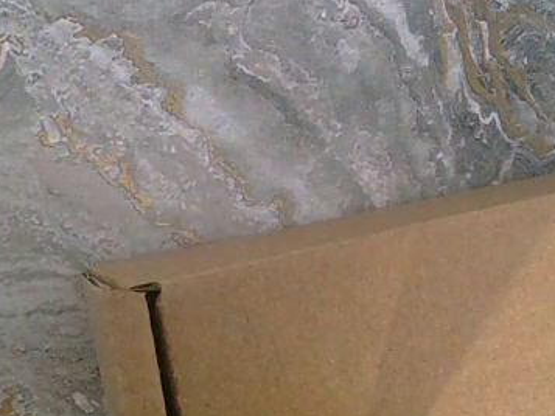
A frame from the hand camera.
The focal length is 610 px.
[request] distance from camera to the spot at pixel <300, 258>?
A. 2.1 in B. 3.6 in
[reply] B.
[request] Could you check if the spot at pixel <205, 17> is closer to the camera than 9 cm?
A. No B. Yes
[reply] A.
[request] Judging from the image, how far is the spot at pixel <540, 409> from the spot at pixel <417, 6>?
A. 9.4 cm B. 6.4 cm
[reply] A.
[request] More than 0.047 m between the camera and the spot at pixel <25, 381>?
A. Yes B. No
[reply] A.
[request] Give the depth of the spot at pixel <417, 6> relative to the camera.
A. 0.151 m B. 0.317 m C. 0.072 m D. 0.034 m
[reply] A.
